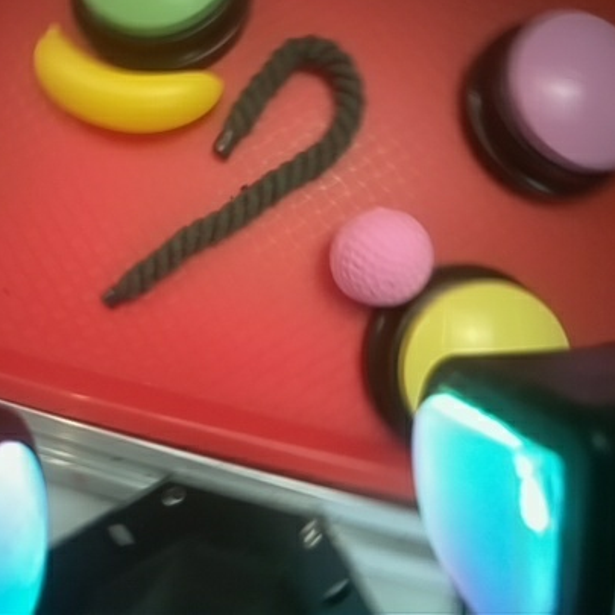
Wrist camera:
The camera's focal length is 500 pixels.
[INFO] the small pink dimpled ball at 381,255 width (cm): 4.2
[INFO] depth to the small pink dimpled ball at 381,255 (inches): 7.8
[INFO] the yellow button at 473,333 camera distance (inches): 7.7
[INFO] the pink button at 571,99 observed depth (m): 0.202
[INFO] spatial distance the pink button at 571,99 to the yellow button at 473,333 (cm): 10.8
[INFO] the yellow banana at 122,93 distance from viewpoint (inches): 8.4
